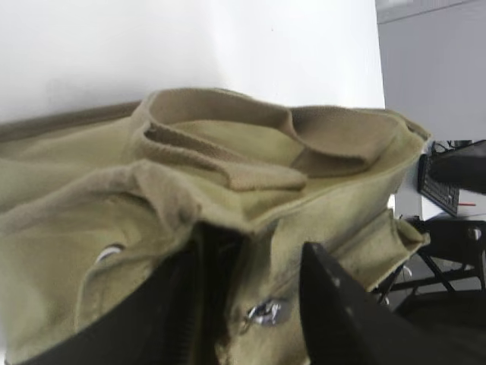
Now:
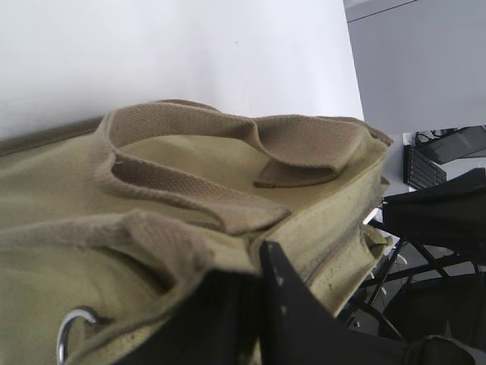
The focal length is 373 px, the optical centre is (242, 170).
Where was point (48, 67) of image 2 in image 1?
[106, 50]
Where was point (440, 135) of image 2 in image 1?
[456, 146]
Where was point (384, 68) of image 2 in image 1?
[408, 75]
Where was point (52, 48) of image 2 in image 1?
[110, 32]
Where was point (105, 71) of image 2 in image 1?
[155, 58]
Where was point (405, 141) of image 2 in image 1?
[422, 150]
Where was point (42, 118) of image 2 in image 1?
[98, 97]
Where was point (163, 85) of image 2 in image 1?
[205, 75]
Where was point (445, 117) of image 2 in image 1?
[465, 128]
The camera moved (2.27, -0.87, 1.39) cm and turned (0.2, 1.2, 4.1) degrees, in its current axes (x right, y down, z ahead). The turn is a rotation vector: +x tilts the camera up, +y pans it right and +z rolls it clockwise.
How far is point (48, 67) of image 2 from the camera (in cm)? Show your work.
In image 1: (106, 50)
Lens distortion: small
Without the rotation = (106, 50) rotated by (-0.2, -1.2, -4.1) degrees = (89, 61)
Parallax in x = 89 - 48 = 41 px
Pixels from centre = 89 - 242 = -153 px
Depth = (focal length * move right - pixels from centre * move ahead) / parallax = (373 * 2.27 - (-153) * 1.39) / 41 = (846.71 - (-212.67)) / 41 = 1059.38 / 41 = 25.8 cm
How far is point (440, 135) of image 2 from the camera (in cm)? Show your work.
In image 1: (456, 146)
Lens distortion: small
Without the rotation = (456, 146) rotated by (-0.2, -1.2, -4.1) degrees = (444, 133)
Parallax in x = 444 - 440 = 4 px, too small to triangulate
Depth: about 146.4 cm
